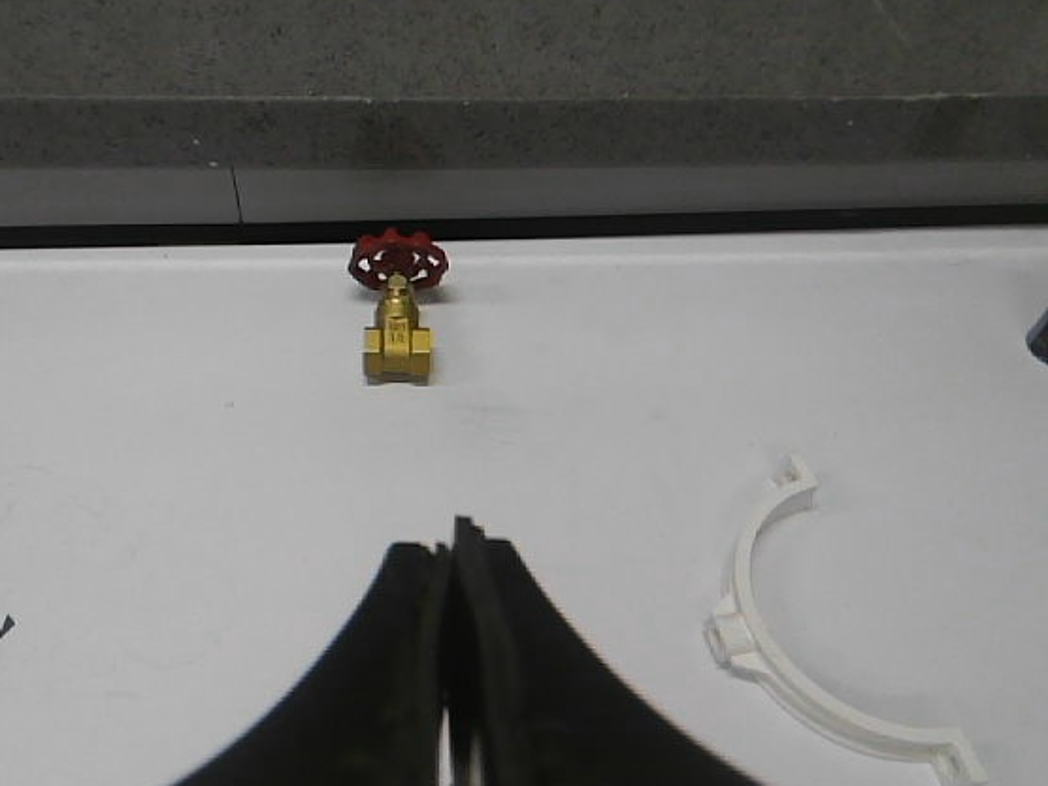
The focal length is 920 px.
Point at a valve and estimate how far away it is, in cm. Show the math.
Pixel: (393, 262)
Opposite edges: (398, 232), (398, 379)
Size in the image = 379 - 232 = 147 px
Real size ~ 7.4 cm
Depth = focal length * real size / size in the image = 920 * 7.4 / 147 = 46.3 cm
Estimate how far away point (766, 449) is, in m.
0.45
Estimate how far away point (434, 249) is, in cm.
46.9
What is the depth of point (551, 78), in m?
0.47
